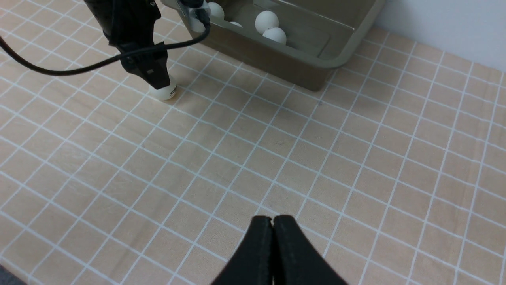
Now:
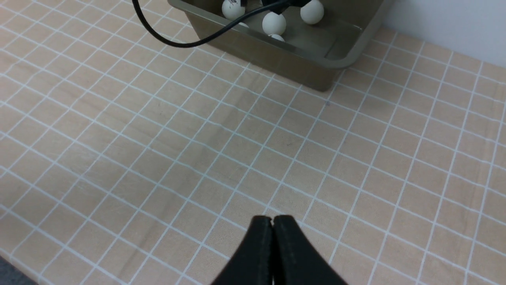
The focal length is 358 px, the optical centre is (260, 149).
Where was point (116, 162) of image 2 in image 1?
[107, 161]
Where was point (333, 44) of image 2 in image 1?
[326, 43]
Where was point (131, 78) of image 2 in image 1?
[123, 78]
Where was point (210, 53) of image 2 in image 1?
[203, 52]
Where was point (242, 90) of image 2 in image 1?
[235, 89]
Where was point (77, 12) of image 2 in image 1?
[68, 10]
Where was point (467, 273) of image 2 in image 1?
[457, 271]
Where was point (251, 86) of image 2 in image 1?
[243, 85]
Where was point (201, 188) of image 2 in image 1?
[193, 187]
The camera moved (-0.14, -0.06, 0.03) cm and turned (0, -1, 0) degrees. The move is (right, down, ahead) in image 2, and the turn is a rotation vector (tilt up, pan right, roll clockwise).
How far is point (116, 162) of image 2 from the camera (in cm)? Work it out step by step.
Same point in image 1: (107, 161)
Lens distortion: small
With the camera's turn undone = (107, 161) rotated by (0, 1, 0) degrees = (114, 161)
Parallax in x = 114 - 116 = -2 px, too small to triangulate
Estimated depth ≈ 49.3 cm
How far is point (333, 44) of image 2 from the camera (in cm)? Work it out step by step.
Same point in image 1: (326, 43)
Lens distortion: small
With the camera's turn undone = (326, 43) rotated by (0, 1, 0) degrees = (332, 43)
Parallax in x = 332 - 333 = -1 px, too small to triangulate
Estimated depth ≈ 61.4 cm
